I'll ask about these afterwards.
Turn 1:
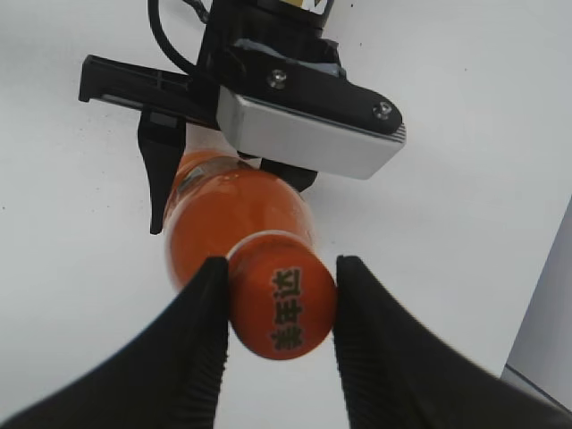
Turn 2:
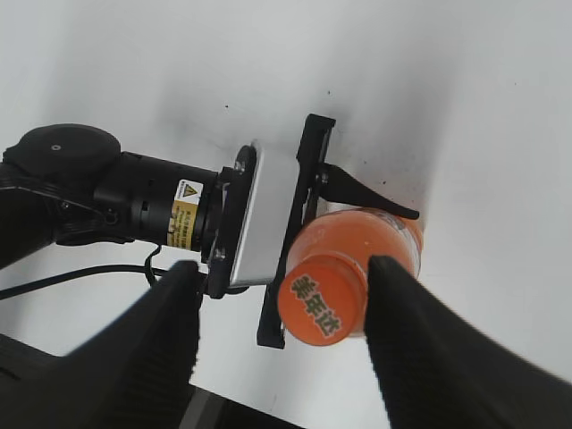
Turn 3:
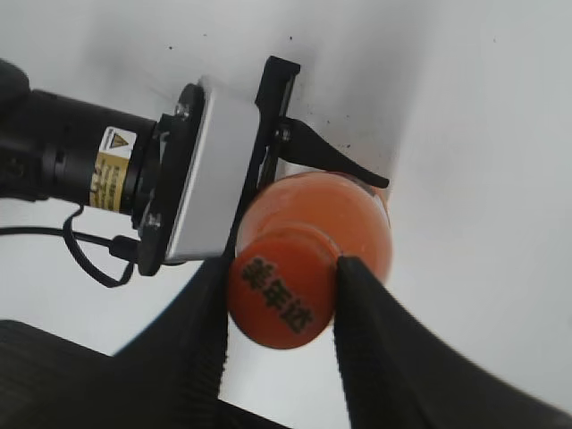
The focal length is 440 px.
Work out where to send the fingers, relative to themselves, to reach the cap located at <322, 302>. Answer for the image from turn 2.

right by 1 inch, down by 1 inch and forward by 1 inch

